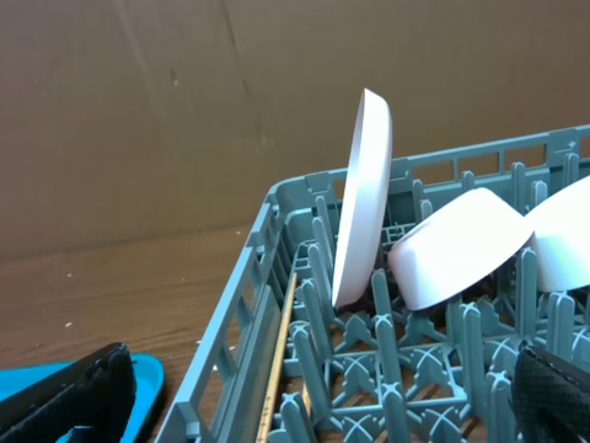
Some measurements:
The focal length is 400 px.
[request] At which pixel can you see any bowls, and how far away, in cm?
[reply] (461,246), 28 cm
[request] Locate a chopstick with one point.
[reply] (279,357)
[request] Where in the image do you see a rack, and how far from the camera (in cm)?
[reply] (240,321), 31 cm
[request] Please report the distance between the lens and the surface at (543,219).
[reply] 29 cm.
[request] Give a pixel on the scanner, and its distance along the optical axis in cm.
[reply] I can't see the scanner here.
